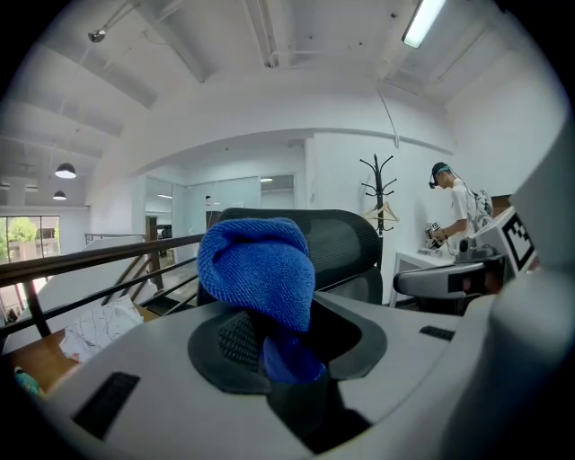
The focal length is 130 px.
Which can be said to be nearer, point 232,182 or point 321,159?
point 321,159

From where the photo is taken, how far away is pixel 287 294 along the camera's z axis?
7.1cm

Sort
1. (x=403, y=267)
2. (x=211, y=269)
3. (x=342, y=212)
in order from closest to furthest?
(x=211, y=269) < (x=342, y=212) < (x=403, y=267)

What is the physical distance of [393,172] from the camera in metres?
1.241

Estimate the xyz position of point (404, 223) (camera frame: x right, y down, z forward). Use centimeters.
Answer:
(136.2, -5.8, 125.8)

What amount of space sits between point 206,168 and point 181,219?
5.468 ft

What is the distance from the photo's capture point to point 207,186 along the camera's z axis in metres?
3.427

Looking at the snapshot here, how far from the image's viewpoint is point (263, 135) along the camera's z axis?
4.542 ft

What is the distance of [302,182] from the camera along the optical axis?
3182 mm

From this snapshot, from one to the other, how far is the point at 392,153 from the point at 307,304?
6.319ft

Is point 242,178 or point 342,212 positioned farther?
point 242,178

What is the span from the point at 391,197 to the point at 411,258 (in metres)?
0.683

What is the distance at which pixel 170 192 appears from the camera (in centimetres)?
300.8

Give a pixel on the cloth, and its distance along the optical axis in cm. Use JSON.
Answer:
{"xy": [259, 269], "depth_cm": 7.0}

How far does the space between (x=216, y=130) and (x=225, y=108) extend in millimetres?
370

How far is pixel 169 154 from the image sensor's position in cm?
145.6

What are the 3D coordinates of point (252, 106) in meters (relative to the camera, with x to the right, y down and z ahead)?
(-0.411, -1.505, 1.314)

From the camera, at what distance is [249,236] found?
0.247 feet
